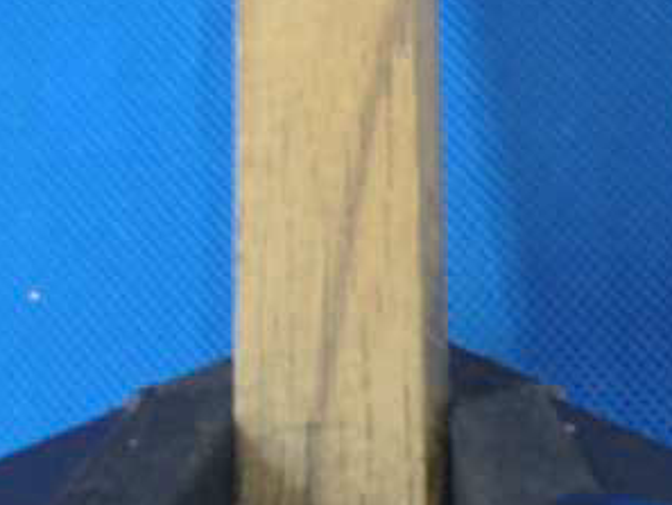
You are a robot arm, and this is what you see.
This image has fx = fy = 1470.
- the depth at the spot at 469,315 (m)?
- 0.154 m.
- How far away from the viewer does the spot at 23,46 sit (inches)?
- 6.9 in.
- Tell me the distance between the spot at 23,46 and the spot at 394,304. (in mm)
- 76 mm.
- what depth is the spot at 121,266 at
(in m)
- 0.168 m.
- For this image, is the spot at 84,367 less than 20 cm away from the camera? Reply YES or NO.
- YES.
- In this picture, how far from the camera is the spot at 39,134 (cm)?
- 17.3 cm.
